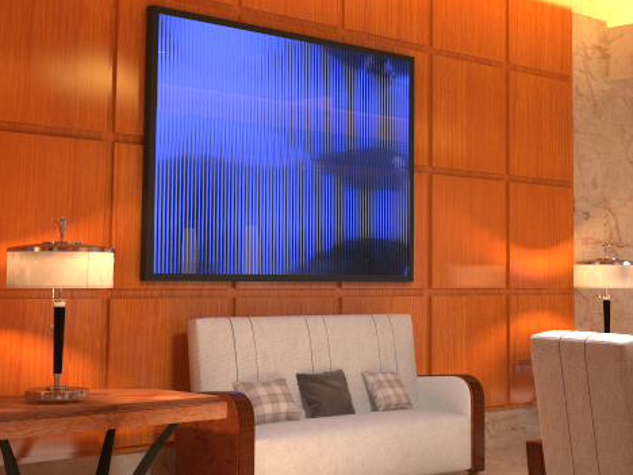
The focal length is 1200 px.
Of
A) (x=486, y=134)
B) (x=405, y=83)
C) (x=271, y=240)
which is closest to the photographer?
(x=271, y=240)

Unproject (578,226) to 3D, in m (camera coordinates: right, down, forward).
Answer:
(1.99, -0.08, 8.99)

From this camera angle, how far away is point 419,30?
7806mm

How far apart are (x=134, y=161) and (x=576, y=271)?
10.8ft

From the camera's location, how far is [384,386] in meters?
6.89

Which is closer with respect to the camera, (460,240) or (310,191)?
(310,191)

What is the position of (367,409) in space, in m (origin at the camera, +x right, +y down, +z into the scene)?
(0.29, 0.98, 6.93)

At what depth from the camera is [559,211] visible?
8.76 metres

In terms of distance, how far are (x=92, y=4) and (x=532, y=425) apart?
439 centimetres

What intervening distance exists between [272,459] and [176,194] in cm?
150

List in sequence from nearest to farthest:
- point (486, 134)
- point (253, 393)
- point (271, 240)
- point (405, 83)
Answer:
point (253, 393) < point (271, 240) < point (405, 83) < point (486, 134)

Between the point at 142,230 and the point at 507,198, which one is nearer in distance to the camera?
the point at 142,230

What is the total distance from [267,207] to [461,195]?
1733mm

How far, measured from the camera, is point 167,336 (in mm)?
6463

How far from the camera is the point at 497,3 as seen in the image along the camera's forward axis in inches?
329

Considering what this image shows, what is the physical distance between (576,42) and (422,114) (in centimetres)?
193

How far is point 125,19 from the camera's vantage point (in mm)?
6317

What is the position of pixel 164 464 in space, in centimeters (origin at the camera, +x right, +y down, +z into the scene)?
(-79, 119, 650)

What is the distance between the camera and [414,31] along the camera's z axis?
7.77m

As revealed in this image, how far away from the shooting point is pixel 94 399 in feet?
17.9

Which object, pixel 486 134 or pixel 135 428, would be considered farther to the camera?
pixel 486 134

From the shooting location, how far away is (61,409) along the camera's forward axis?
16.7 ft

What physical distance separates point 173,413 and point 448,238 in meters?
3.03
